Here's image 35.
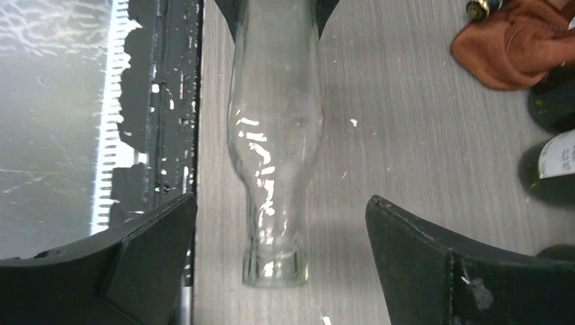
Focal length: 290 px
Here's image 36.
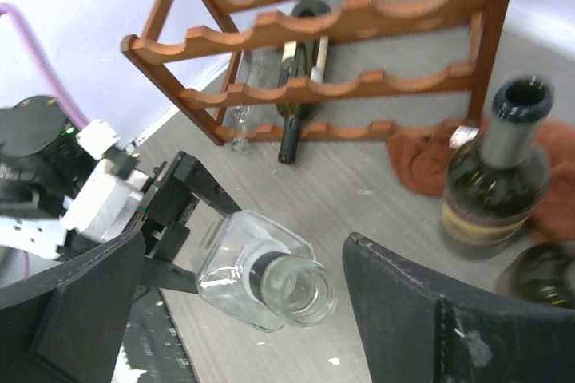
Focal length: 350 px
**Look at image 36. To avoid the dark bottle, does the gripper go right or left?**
left

